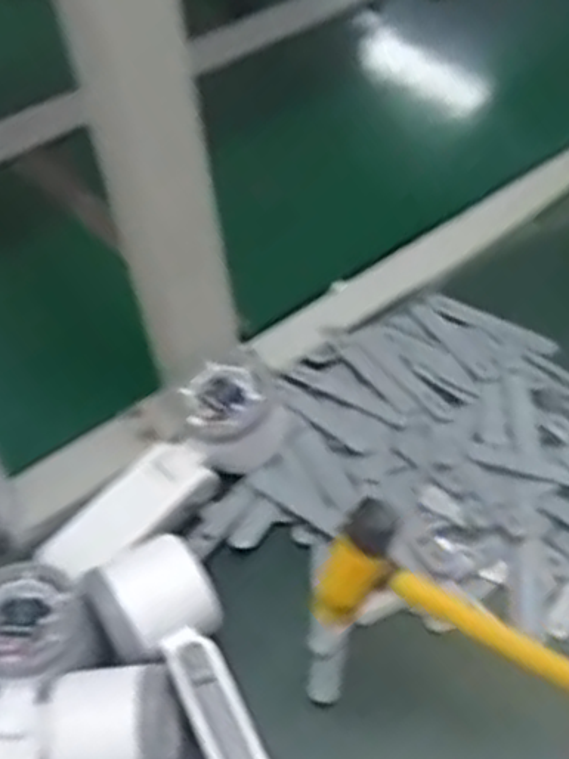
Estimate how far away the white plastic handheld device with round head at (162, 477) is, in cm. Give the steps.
Edges: (42, 562), (265, 365)
Real size ≈ 16.9 cm
Size in the image = √((265 - 42)² + (562 - 365)²) = 298 px
Focal length ≈ 1000 px
Distance = focal length × real size / size in the image = 1000 × 16.9 / 298 = 56.7 cm
